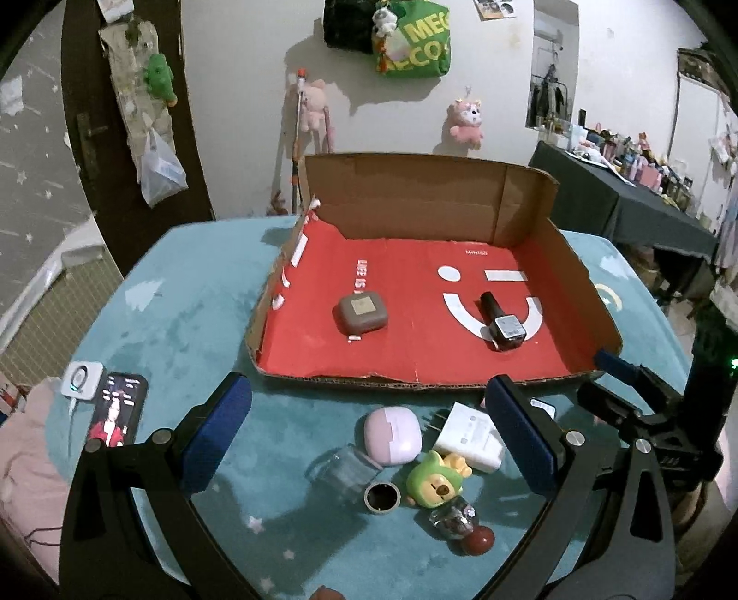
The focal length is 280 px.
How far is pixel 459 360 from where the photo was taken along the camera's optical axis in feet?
0.90

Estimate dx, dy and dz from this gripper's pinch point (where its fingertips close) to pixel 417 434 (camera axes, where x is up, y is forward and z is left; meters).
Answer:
(-0.076, 0.077, -0.041)

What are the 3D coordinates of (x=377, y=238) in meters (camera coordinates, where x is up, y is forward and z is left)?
(0.087, 0.434, -0.017)

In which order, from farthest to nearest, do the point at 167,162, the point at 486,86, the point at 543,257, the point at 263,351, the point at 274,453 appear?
1. the point at 486,86
2. the point at 167,162
3. the point at 543,257
4. the point at 263,351
5. the point at 274,453

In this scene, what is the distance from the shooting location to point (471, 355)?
27.7 centimetres

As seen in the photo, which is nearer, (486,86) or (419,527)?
(419,527)

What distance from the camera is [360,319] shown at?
29.3 centimetres

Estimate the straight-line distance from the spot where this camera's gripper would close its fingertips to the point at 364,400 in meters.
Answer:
0.13

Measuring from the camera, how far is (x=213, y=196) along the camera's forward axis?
1448 mm

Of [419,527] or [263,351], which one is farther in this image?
[263,351]

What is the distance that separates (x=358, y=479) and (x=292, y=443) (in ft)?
0.23

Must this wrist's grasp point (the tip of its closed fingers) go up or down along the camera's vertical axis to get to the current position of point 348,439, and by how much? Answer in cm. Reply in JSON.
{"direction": "down", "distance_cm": 8.7}

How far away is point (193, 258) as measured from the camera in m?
0.42

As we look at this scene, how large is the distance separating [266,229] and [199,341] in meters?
0.25

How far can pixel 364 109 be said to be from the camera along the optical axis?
3.758ft

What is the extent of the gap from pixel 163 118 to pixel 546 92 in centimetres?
185.0

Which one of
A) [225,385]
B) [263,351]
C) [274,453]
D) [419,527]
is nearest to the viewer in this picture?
[225,385]

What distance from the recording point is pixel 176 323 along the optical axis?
0.32m

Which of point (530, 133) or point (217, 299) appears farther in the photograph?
point (530, 133)

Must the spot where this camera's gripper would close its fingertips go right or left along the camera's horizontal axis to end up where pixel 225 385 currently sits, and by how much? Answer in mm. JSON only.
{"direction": "left", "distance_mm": 52}

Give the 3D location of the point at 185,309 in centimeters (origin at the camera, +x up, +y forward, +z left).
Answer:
(-1.9, 33.3, 24.8)

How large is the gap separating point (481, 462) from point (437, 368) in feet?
0.35

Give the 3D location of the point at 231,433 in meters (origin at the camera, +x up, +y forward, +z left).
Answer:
(-0.049, 0.085, 0.048)

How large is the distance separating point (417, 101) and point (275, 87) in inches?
26.95

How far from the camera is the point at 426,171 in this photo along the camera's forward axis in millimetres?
355

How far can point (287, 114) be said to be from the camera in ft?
3.78

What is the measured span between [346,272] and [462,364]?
0.19 metres
